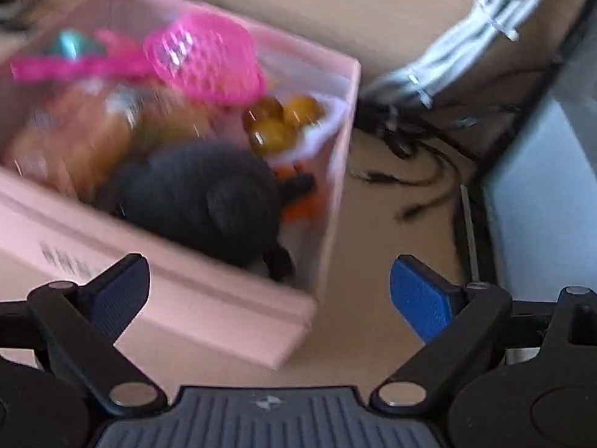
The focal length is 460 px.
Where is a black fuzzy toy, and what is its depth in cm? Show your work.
Position in the image: (200, 204)
Endpoints: (131, 167), (280, 222)
Size in the image = sqrt((280 - 131)^2 + (222 - 167)^2) = 159 px
Actual size: about 7.1 cm
Depth = focal length * actual size / size in the image = 460 * 7.1 / 159 = 20.5 cm
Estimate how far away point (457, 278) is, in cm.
28.6
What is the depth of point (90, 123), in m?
0.216
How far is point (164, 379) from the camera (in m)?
0.193
